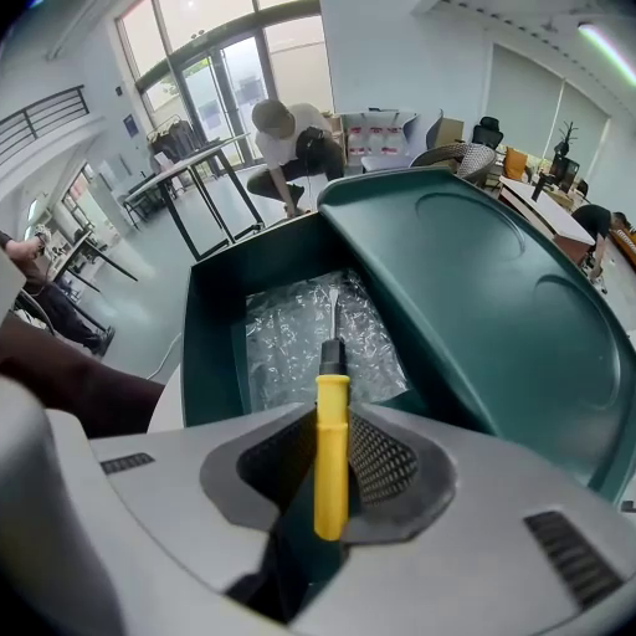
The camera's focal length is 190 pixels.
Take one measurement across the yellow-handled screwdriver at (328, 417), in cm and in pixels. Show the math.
Physical span ~ 1.6 cm
Edges: (316, 417), (348, 418)
Span in the image = sqrt((348 - 316)**2 + (418 - 417)**2) = 32 px
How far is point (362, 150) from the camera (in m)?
2.206
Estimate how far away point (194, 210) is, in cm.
220.6
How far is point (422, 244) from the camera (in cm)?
10.5
